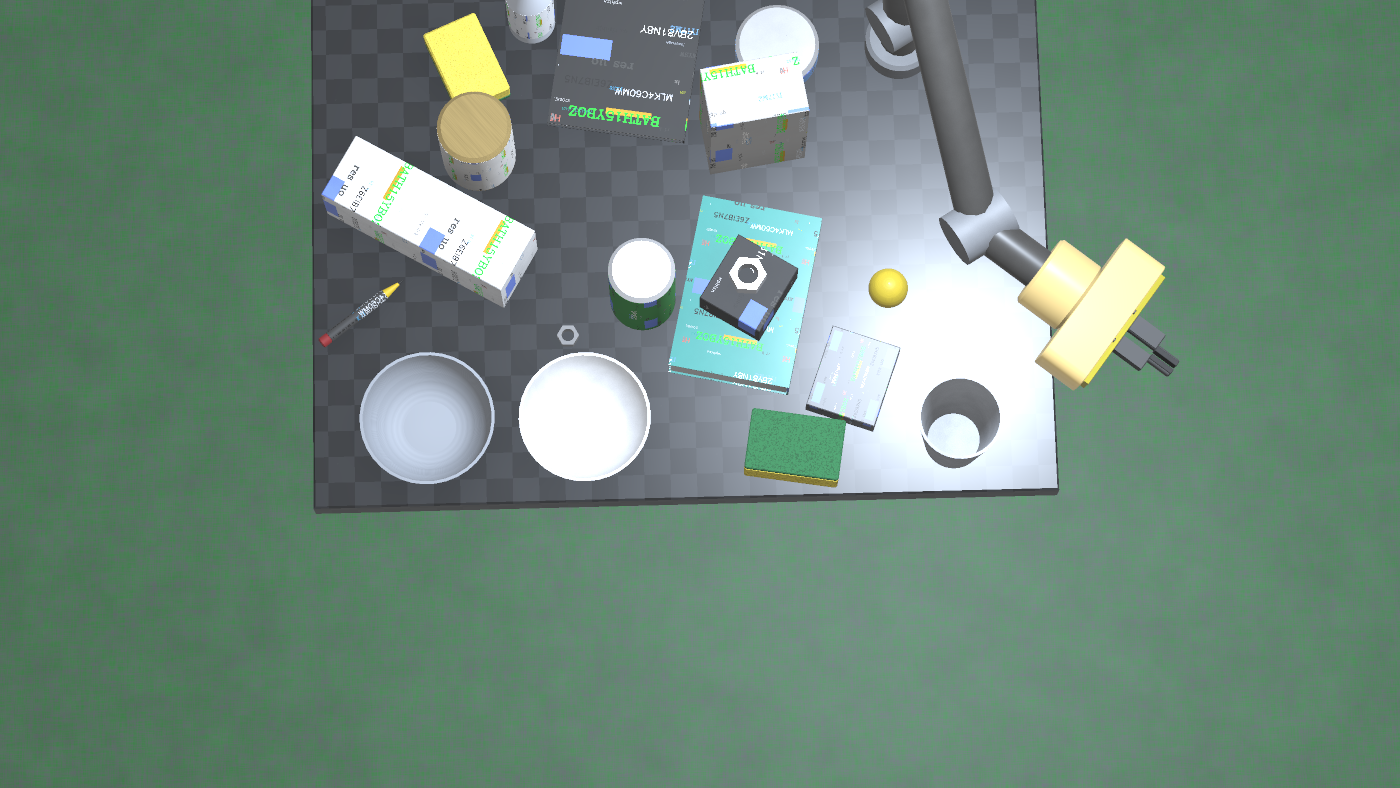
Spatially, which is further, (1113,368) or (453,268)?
(1113,368)

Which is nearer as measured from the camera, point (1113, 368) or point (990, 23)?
point (990, 23)

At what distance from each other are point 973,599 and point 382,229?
3.353 feet

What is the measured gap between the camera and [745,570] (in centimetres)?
464.2

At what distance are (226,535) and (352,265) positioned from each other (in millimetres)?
741

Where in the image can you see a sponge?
[794,447]

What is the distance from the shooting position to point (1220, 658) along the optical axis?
15.162 feet

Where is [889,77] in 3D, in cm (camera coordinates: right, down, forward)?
(19.3, -32.3, 404.2)

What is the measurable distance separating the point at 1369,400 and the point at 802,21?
1033 mm

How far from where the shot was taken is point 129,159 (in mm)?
4749

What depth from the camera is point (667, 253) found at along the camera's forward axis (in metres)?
3.88

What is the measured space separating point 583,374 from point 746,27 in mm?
393

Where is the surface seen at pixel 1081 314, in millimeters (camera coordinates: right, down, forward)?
(360, -75, 3741)

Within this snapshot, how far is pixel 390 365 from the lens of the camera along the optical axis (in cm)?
393.0

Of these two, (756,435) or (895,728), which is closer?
(756,435)

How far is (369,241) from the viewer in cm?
400.7

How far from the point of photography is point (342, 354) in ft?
13.06

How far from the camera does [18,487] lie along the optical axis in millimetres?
4661
